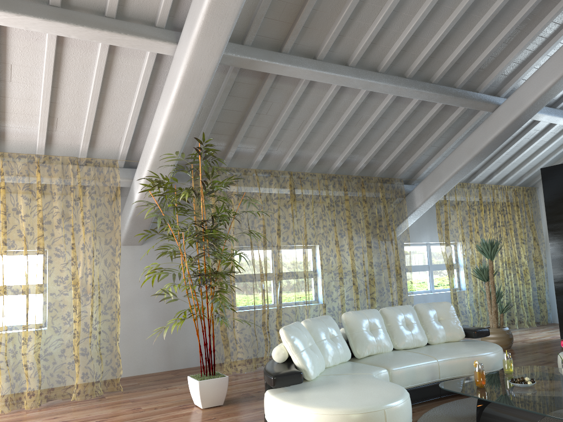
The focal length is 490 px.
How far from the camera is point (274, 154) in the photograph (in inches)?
255

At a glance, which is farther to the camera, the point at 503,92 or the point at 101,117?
the point at 503,92

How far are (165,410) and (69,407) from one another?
105 centimetres

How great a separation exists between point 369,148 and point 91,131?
3736 millimetres

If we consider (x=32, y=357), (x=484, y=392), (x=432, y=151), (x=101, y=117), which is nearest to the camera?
(x=484, y=392)

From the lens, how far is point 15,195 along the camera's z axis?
1171 centimetres

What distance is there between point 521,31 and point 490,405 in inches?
175

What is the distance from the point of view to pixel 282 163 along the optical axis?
663cm

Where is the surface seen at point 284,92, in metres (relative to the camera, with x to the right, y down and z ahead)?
(0.03, -1.35, 5.55)

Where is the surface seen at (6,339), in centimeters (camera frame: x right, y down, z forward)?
(-798, 372, 1414)

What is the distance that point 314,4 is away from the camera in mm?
4656

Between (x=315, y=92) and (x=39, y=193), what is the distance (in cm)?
1470

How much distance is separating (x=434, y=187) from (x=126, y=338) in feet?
16.0

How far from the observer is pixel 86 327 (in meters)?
10.8

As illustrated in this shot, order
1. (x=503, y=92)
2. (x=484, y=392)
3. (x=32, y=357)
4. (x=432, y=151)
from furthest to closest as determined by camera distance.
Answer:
(x=32, y=357) → (x=432, y=151) → (x=503, y=92) → (x=484, y=392)

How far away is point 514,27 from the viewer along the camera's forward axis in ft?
18.3

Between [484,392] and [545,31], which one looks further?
[545,31]

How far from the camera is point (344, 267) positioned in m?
11.8

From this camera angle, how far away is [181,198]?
4721 millimetres

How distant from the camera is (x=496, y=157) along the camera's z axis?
8.14 metres

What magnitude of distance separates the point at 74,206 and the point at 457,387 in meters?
9.47

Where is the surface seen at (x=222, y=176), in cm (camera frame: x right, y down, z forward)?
(-136, -80, 1130)

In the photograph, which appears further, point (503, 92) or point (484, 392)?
point (503, 92)
